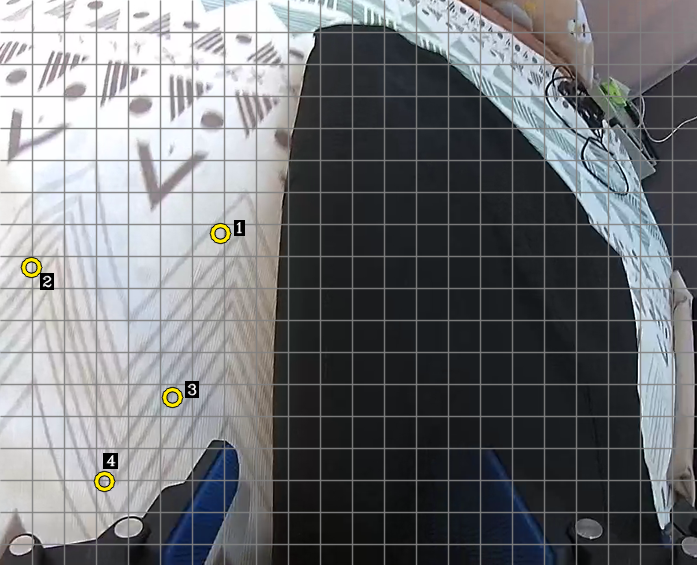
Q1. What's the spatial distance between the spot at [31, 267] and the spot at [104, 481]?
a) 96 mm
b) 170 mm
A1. a) 96 mm

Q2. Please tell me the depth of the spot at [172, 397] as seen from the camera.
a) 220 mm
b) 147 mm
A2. b) 147 mm

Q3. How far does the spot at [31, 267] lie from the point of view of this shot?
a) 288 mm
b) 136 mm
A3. b) 136 mm

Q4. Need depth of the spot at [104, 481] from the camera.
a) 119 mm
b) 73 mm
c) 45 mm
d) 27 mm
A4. a) 119 mm

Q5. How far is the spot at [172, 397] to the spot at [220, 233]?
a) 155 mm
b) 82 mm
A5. b) 82 mm

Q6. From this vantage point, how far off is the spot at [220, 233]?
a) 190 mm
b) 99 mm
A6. a) 190 mm

